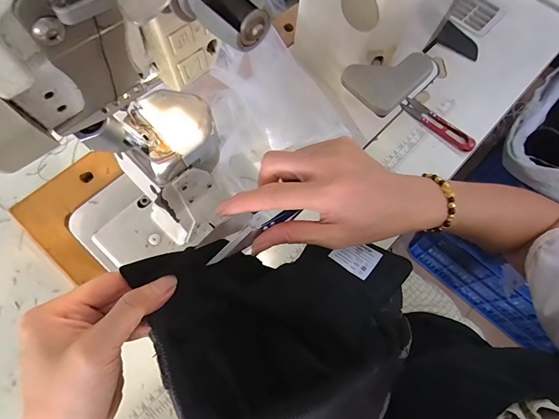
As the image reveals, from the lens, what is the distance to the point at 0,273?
40.7 centimetres

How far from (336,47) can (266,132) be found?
13.8cm

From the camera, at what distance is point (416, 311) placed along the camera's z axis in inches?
20.33

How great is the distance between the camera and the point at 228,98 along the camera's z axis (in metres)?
0.422

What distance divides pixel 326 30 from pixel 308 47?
0.049m

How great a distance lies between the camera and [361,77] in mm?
365

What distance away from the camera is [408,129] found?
0.447m

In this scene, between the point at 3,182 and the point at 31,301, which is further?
the point at 3,182

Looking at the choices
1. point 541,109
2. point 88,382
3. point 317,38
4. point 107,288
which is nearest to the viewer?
point 88,382

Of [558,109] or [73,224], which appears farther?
[558,109]

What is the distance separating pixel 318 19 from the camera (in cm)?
39.1

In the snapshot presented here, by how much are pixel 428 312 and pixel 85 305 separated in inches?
18.92

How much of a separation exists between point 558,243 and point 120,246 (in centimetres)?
44.0

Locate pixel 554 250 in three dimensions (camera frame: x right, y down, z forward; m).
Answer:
(0.248, 0.037, 0.279)

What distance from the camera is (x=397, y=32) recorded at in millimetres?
350

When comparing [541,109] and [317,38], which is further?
[541,109]

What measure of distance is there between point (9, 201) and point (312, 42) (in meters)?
0.422

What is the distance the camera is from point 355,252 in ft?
0.879

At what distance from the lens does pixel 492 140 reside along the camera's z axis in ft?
2.098

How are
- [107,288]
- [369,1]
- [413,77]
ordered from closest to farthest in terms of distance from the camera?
[107,288]
[369,1]
[413,77]

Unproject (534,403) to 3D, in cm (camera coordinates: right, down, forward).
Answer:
(15.8, 12.1, 19.4)

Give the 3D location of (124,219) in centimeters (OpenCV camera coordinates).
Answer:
(-17.2, 1.1, 39.7)

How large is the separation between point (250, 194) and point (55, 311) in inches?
5.25
